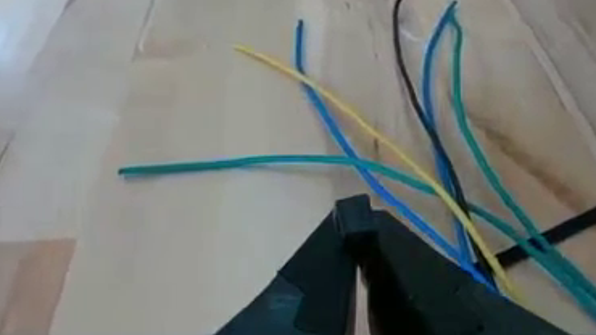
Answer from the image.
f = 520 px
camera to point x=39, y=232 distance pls 0.184 m
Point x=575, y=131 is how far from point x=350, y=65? 0.100 m
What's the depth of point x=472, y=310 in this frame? 0.064 m
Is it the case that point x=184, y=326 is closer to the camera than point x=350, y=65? Yes
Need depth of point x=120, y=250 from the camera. 0.178 m
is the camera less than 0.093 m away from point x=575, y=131 No
